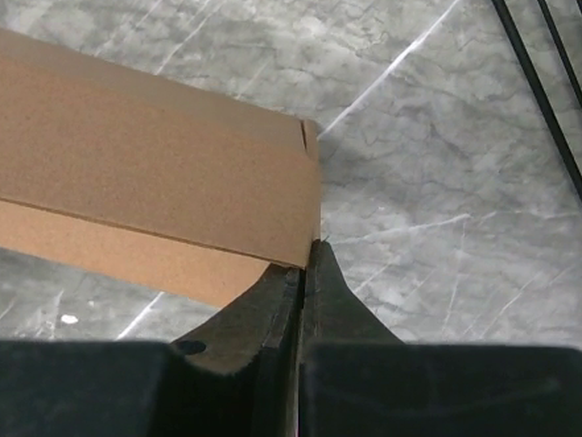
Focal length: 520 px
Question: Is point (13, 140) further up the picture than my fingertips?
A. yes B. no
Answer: A

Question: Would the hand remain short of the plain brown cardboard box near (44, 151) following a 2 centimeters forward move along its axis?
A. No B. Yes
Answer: A

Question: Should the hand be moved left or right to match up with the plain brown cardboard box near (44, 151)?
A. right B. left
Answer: B

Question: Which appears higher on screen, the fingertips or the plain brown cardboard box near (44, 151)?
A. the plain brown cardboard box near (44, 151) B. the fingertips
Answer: A

